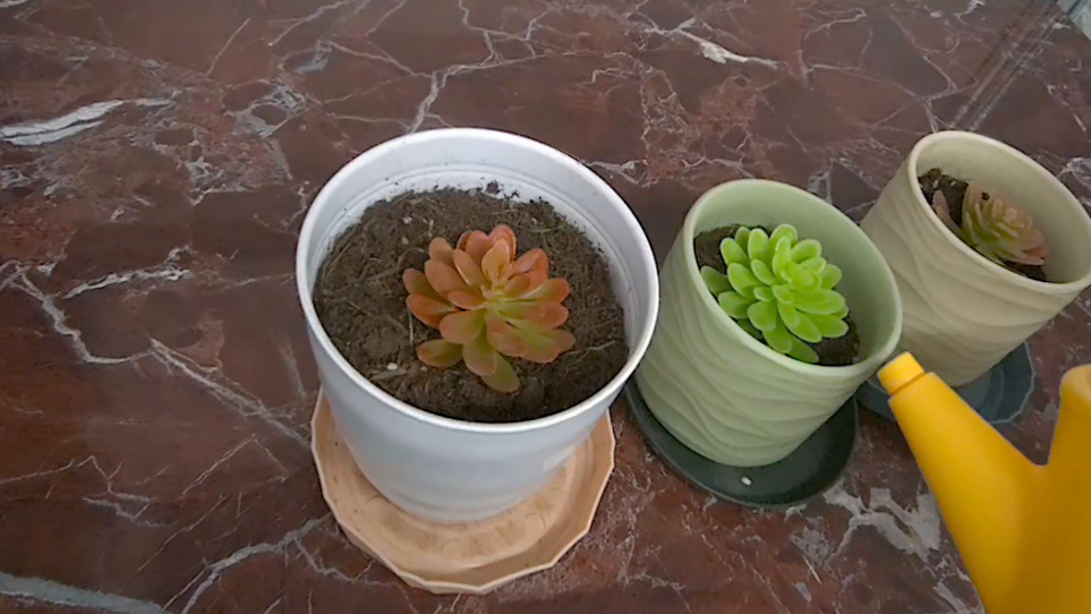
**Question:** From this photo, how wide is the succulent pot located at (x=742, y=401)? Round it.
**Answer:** Roughly 13 cm

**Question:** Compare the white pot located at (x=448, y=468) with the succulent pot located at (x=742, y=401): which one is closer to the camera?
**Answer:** The white pot

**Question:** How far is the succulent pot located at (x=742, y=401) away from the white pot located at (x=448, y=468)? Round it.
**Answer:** Roughly 14 cm

